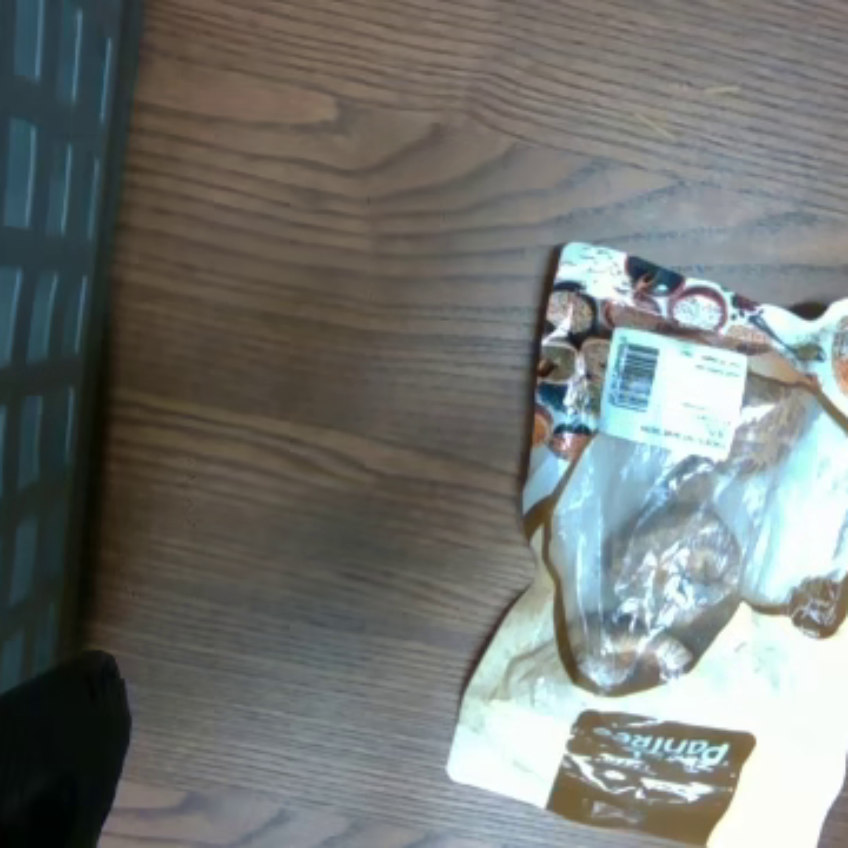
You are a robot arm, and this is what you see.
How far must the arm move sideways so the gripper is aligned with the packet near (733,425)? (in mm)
78 millimeters right.
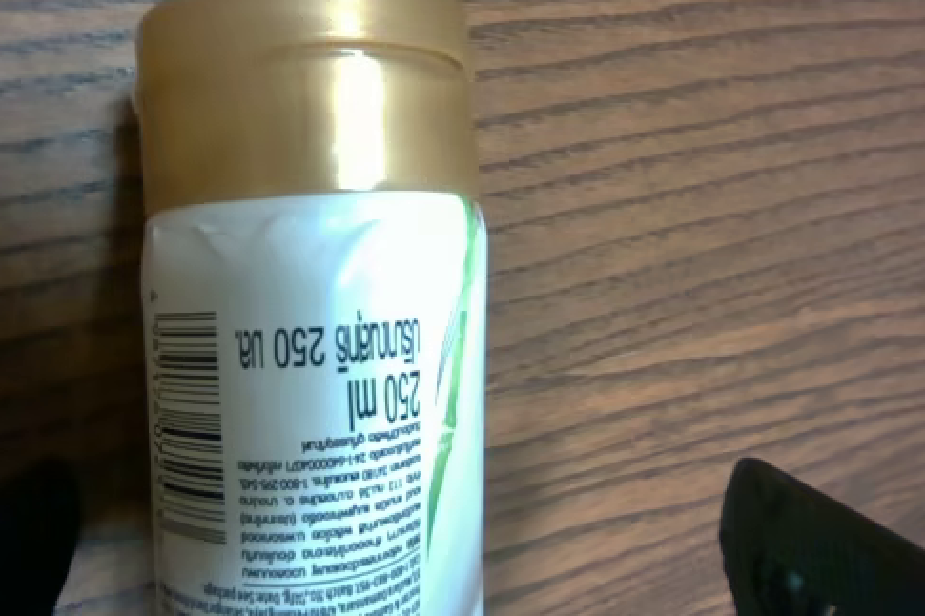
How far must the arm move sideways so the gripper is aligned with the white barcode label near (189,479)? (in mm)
22 millimeters left.
